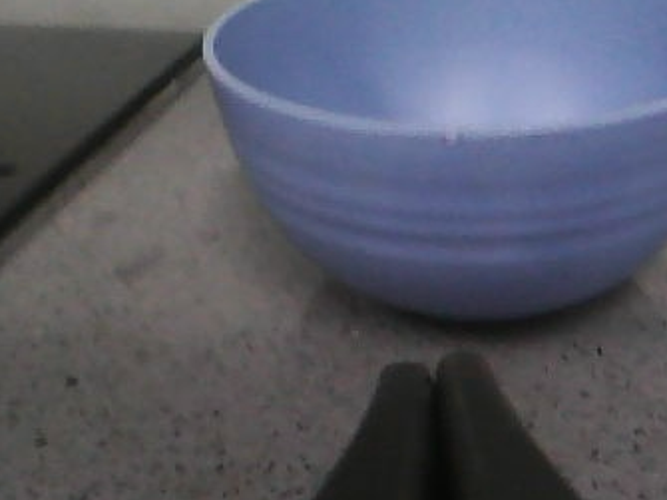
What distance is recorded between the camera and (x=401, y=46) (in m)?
0.336

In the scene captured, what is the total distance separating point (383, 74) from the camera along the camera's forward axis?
1.111 feet

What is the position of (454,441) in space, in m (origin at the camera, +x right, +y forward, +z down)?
(0.011, 0.093, 0.018)

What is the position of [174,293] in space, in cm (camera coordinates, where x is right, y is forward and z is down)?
(-4.6, 29.5, 1.2)

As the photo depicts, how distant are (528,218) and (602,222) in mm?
18

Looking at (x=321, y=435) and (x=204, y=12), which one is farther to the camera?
(x=204, y=12)

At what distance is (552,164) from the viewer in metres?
0.201

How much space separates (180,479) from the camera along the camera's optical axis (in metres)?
0.227

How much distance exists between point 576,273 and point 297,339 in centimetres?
8.1

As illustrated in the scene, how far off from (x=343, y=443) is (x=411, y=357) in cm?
3.6

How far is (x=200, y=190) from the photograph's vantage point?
0.354 meters

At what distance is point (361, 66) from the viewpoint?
0.333 m

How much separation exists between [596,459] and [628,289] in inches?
2.82

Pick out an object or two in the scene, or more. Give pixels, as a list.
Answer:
- light-blue bowl [482,128]

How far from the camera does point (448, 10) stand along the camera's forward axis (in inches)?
13.00

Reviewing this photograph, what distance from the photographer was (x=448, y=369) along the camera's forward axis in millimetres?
109

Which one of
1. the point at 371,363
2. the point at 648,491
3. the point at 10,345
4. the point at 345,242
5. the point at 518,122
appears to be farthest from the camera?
the point at 518,122

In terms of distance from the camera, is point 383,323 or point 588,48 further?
point 588,48
